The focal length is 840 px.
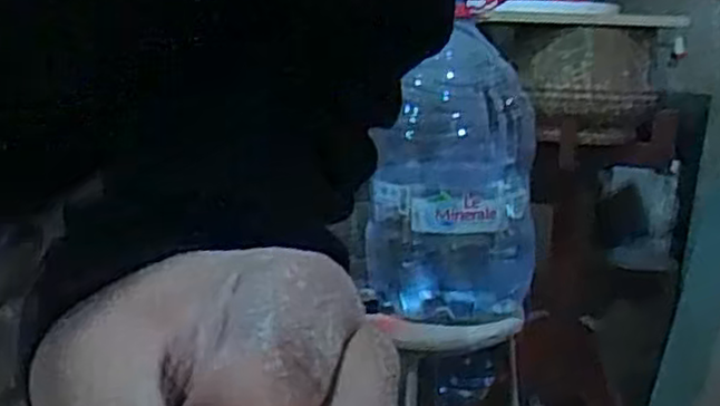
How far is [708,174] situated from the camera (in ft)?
7.079

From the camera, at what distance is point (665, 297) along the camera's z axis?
6.853 ft

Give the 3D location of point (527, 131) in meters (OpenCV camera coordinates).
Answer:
(0.238, -0.102, 1.183)

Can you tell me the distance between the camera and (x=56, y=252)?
1.622 ft

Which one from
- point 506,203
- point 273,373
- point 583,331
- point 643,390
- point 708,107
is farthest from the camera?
point 708,107

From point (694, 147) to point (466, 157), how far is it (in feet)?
4.193

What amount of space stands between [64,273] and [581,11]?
137.1 centimetres

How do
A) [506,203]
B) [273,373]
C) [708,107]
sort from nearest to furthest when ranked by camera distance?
[273,373]
[506,203]
[708,107]

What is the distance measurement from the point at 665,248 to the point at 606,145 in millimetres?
678

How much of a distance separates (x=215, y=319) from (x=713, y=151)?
222.1 centimetres

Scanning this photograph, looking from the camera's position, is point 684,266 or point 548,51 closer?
point 548,51

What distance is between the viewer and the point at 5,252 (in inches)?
19.07

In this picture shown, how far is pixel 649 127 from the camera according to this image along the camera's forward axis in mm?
1651

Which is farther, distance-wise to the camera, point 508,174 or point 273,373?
point 508,174

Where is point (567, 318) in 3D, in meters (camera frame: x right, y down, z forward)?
(0.396, 0.220, 1.593)

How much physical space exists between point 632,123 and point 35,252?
52.96 inches

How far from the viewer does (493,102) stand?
1174mm

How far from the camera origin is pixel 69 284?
1.610 feet

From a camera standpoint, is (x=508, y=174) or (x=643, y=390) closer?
(x=508, y=174)

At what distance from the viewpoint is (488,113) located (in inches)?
46.20

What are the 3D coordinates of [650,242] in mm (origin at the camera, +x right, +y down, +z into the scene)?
(784, 107, 2245)

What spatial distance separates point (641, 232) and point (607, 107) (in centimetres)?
75.3

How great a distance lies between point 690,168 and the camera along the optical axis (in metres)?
2.221
